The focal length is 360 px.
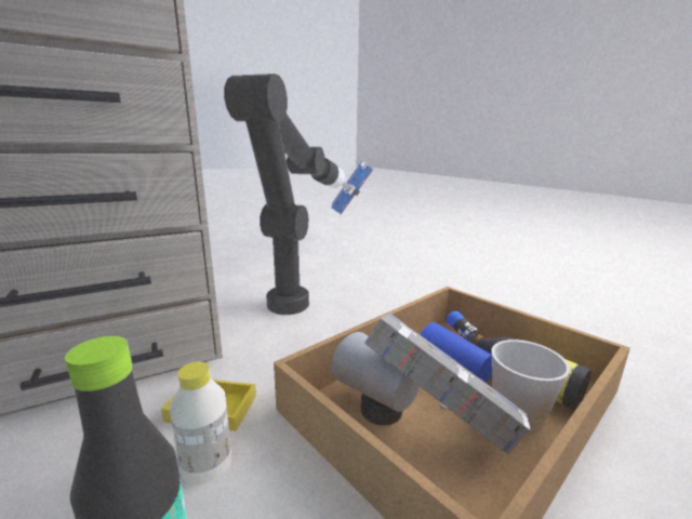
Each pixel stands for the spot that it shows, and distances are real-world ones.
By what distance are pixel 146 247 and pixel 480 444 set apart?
1.635ft

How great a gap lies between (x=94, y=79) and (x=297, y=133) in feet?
1.244

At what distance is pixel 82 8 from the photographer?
39.1 centimetres

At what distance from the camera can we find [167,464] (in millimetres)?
235

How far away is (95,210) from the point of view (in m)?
0.448

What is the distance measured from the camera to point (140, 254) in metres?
0.486

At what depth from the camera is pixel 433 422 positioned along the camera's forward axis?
46.4 cm

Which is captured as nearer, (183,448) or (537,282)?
(183,448)

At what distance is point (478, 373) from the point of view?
0.497m

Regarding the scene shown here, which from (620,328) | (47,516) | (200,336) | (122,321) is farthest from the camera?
(620,328)

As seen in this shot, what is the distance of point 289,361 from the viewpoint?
0.469 metres

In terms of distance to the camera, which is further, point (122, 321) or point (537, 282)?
point (537, 282)

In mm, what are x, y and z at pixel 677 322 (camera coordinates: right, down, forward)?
(686, 131, 741)

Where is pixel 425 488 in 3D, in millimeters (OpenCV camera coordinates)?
(66, 190, 297)

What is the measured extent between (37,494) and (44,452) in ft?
0.203

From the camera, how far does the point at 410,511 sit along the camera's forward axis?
31.6 centimetres

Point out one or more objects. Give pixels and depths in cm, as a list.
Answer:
- cup [372,373]: 44.5 cm
- box [450,383]: 39.9 cm
- bottle [118,441]: 21.2 cm
- battery [462,327]: 57.9 cm

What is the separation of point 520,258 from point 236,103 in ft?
3.150
